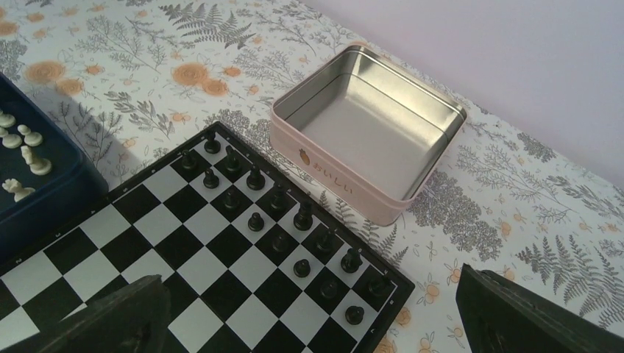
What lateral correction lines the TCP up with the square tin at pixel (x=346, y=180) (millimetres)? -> 26 millimeters right
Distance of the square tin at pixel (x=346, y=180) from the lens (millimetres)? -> Approximately 333 millimeters
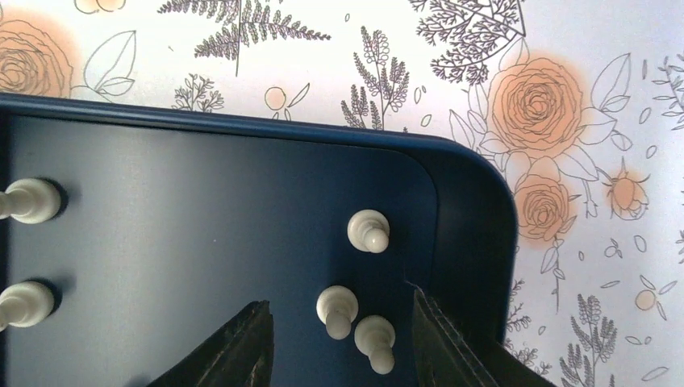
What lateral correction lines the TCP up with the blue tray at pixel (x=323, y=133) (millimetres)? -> 7 millimeters left
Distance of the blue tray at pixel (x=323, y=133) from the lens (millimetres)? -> Approximately 77 millimeters
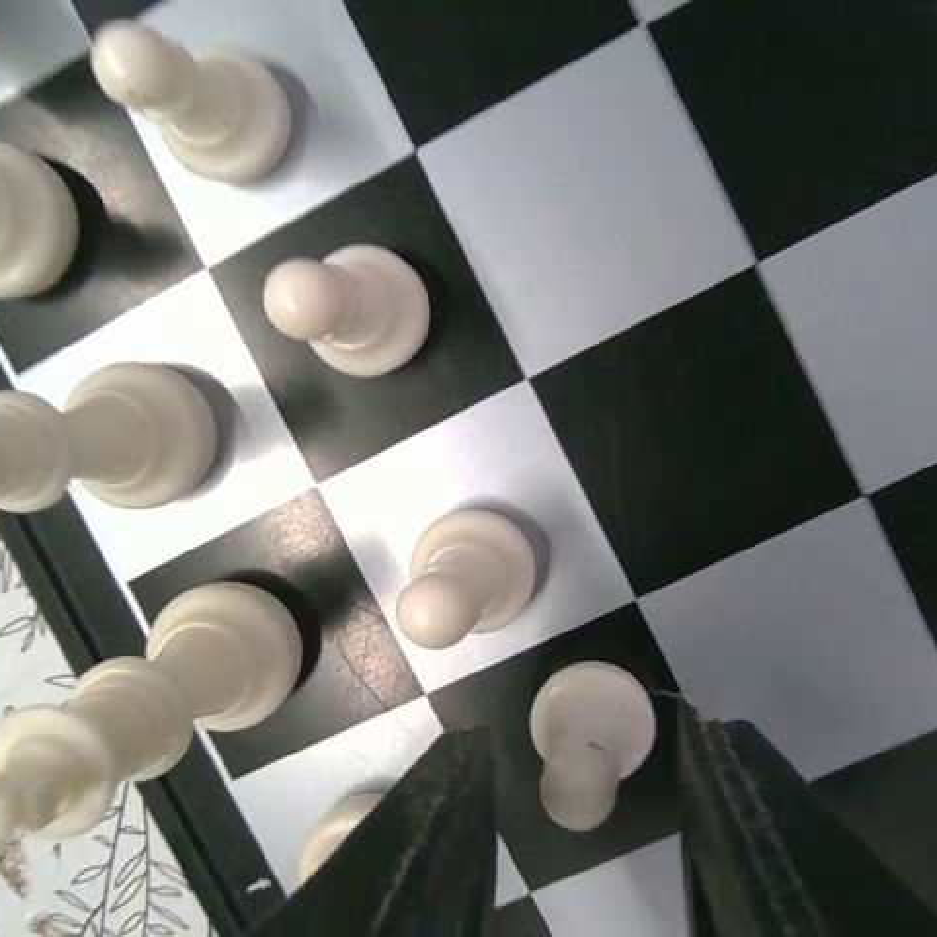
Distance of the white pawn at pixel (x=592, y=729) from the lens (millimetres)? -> Approximately 103 millimeters
